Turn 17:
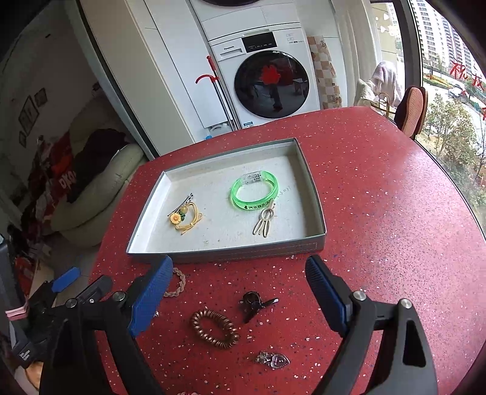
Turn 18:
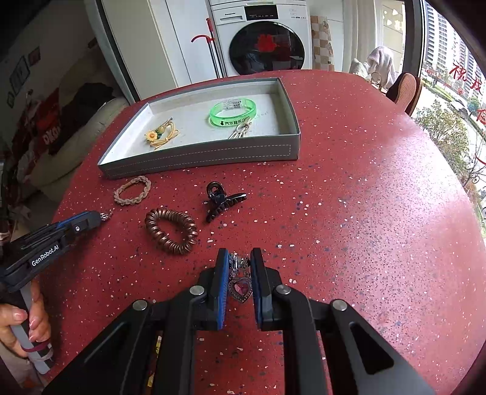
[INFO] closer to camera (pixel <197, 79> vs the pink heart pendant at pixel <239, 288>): the pink heart pendant at pixel <239, 288>
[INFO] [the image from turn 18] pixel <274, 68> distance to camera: 38.9 inches
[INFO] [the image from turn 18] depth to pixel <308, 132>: 9.2 inches
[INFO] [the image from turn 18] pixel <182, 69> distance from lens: 36.7 inches
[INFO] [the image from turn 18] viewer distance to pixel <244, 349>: 4.4 inches
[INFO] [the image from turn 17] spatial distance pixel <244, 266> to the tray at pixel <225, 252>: 1.4 inches
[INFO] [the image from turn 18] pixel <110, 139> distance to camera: 14.2 inches
